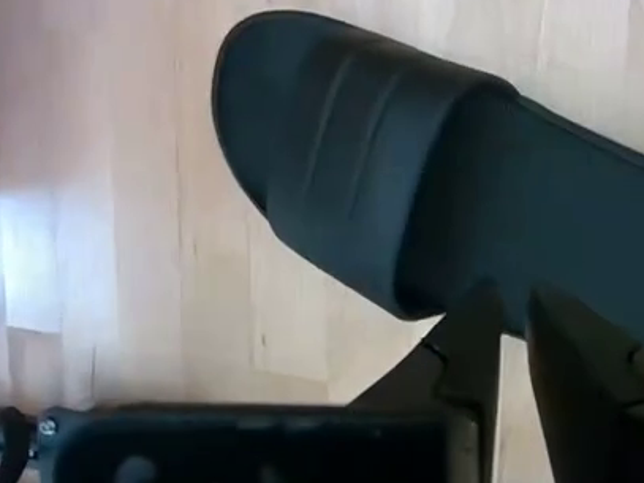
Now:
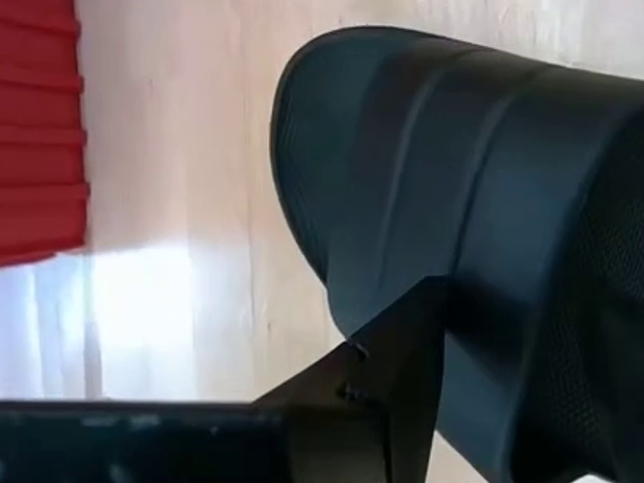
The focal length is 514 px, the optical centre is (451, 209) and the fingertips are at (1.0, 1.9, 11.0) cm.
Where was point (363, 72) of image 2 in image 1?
[293, 46]
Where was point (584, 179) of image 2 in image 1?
[438, 129]
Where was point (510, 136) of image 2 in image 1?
[399, 97]
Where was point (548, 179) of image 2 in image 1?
[419, 130]
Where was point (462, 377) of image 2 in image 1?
[357, 238]
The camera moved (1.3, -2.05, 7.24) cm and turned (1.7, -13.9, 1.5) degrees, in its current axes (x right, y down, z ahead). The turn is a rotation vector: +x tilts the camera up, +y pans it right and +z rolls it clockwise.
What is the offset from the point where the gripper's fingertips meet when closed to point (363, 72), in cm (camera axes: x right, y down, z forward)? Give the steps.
Same point in image 1: (293, 46)
Lens distortion: small
Without the rotation = (293, 46) rotated by (-1.7, 13.9, -1.5) degrees = (419, 72)
Disparity in x = 419 - 363 = 56 px
Pixels from centre = 419 - 451 = -32 px
Depth = (focal length · move right - pixels from centre · move ahead) / disparity = (514 · 1.3 - (-32) · 7.24) / 56 = (668.2 - (-231.68)) / 56 = 899.88 / 56 = 16.1 cm
Right of the camera = (x - centre x) · depth / focal length = (363 - 451) · 16.1 / 514 = -2.8 cm
Down from the camera = (y - centre y) · depth / focal length = (72 - 209) · 16.1 / 514 = -4.3 cm
Offset = (right, down, depth) - fingertips = (-2.8, -4.3, 16.1) - (1.0, 1.9, 11.0) = (-3.8, -6.2, 5.1) cm
Between the fingers? no
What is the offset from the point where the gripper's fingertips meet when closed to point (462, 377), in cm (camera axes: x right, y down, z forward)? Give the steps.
Same point in image 1: (357, 238)
Lens distortion: small
Without the rotation = (357, 238) rotated by (-1.7, 13.9, -1.5) degrees = (484, 254)
Disparity in y = 254 - 377 = -123 px
Pixels from centre = 254 - 209 = 45 px
Depth = (focal length · move down - pixels from centre · move ahead) / disparity = (514 · (-2.05) - 45 · 7.24) / (-123) = (-1053.7 - 325.8) / (-123) = -1379.5 / (-123) = 11.2 cm
Right of the camera = (x - centre x) · depth / focal length = (462 - 451) · 11.2 / 514 = 0.2 cm
Down from the camera = (y - centre y) · depth / focal length = (377 - 209) · 11.2 / 514 = 3.7 cm
Offset = (right, down, depth) - fingertips = (0.2, 3.7, 11.2) - (1.0, 1.9, 11.0) = (-0.8, 1.8, 0.2) cm
Between the fingers? maybe
